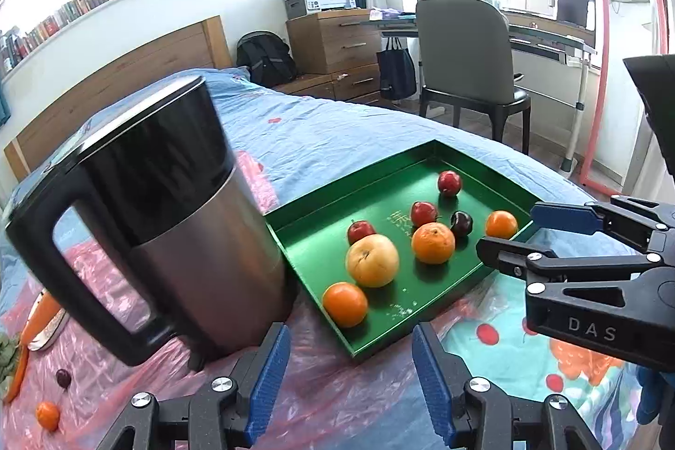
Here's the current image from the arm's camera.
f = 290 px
Query: To bring the orange located at 345,303 into the middle of the view after focusing on the dark plum, should I tell the operator to pan right or left?
Result: left
Query: From the camera's view, is it untrue that the yellow pear-like fruit located at 372,259 is not to the left of the steel kettle?
Result: no
Query: Suppose wrapping paper unrolled sideways across the frame reached the orange located at 345,303 first and the dark plum second. Which edge, left or right, did it start at?
Result: left
Query: The steel kettle sits toward which compass direction, east or west, if this photo was taken with the camera level and looking north?
Result: west
Query: A robot must reject the incorrect claim about distance to the camera. Which does it reject: the steel kettle is nearer or the dark plum is nearer?
Result: the dark plum is nearer
